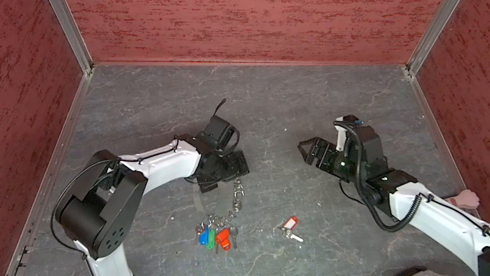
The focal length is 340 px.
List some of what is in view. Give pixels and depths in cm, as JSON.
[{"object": "red key tag with key", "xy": [291, 223], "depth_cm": 87.2}]
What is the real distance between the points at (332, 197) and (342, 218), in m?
0.058
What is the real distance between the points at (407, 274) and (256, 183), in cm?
40.7
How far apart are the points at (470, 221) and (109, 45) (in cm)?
112.6
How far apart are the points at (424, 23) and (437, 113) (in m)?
0.302
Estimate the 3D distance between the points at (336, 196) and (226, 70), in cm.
56.5
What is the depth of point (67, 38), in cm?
114.9
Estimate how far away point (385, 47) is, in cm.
121.1
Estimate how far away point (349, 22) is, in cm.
112.9
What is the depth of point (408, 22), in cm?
113.9
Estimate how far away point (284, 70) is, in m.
1.236
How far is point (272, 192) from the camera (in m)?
0.929
